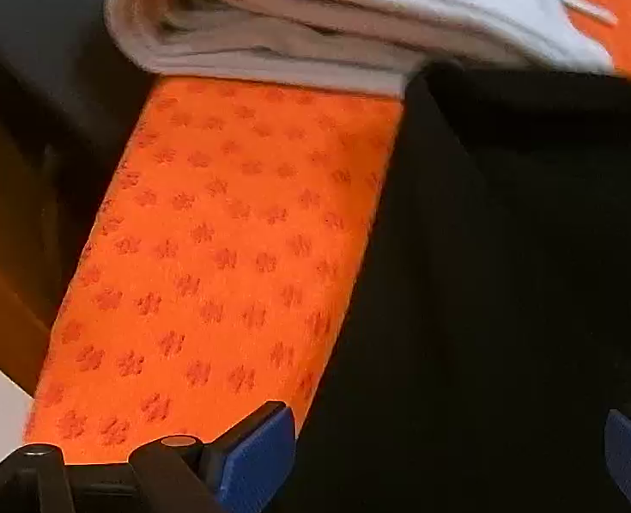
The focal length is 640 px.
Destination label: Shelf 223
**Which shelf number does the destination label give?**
Shelf 223

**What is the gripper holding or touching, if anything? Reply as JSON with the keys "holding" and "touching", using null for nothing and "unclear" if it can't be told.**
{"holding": null, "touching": "unclear"}

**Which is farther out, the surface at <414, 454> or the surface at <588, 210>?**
surface at <588, 210>

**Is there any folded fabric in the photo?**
Yes, there is a folded pale cloth at the top of the photo.

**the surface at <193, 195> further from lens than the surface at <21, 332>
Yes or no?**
Yes

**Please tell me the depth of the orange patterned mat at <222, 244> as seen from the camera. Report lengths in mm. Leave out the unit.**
291

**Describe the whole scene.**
A bright orange fabric or mat with a pattern of small darker flower-like marks lies beside a large piece of black cloth. A folded whitish cloth rests across the top of the orange one. Parts of a black gripper with blue pads show along the bottom edge.

